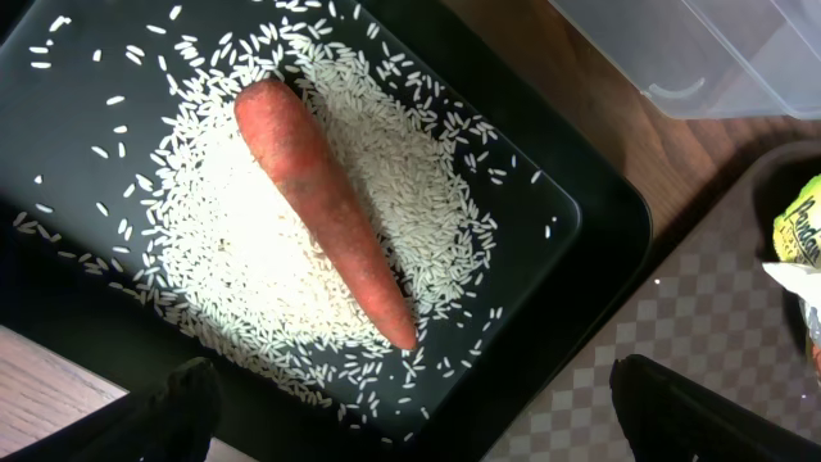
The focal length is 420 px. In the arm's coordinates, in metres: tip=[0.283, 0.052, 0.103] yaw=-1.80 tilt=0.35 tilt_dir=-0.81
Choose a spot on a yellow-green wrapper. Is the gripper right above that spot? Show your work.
Yellow-green wrapper: pixel (797, 230)
Spot straight below the gripper: (371, 276)
Offset right in the image ~ 0.234 m
Offset up in the image ~ 0.014 m
Image right, in the arm's axes = (cos(yaw), sin(yaw)) = (cos(-1.80), sin(-1.80)) = (-0.227, -0.974)
Image up, in the arm's axes = (-sin(yaw), cos(yaw)) = (0.974, -0.227)
Move = offset right * image right + offset up * image up = 0.234 * (-0.227, -0.974) + 0.014 * (0.974, -0.227) = (-0.039, -0.231) m
New position = tip + move = (0.283, 0.052) + (-0.039, -0.231) = (0.244, -0.179) m
Distance to move = sqrt((-0.039)**2 + (-0.231)**2) = 0.234 m
Lined up (within 0.02 m)? 0.234 >= 0.02, so no
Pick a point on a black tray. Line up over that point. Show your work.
Black tray: pixel (69, 315)
Spot straight below the gripper: (371, 276)
Offset right in the image ~ -0.120 m
Offset up in the image ~ -0.011 m
Image right, in the arm's axes = (cos(yaw), sin(yaw)) = (cos(-1.80), sin(-1.80)) = (-0.227, -0.974)
Image up, in the arm's axes = (-sin(yaw), cos(yaw)) = (0.974, -0.227)
Move = offset right * image right + offset up * image up = -0.120 * (-0.227, -0.974) + (-0.011) * (0.974, -0.227) = (0.017, 0.119) m
New position = tip + move = (0.283, 0.052) + (0.017, 0.119) = (0.300, 0.171) m
Distance to move = sqrt(0.017**2 + 0.119**2) = 0.120 m
Lined up before the move (within 0.02 m)? 0.120 >= 0.02, so no
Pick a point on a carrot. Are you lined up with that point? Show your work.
Carrot: pixel (284, 135)
Spot straight below the gripper: (371, 276)
Offset right in the image ~ -0.034 m
Offset up in the image ~ 0.059 m
Image right, in the arm's axes = (cos(yaw), sin(yaw)) = (cos(-1.80), sin(-1.80)) = (-0.227, -0.974)
Image up, in the arm's axes = (-sin(yaw), cos(yaw)) = (0.974, -0.227)
Move = offset right * image right + offset up * image up = -0.034 * (-0.227, -0.974) + 0.059 * (0.974, -0.227) = (0.065, 0.020) m
New position = tip + move = (0.283, 0.052) + (0.065, 0.020) = (0.348, 0.072) m
Distance to move = sqrt(0.065**2 + 0.020**2) = 0.068 m
Lined up (within 0.02 m)? 0.068 >= 0.02, so no
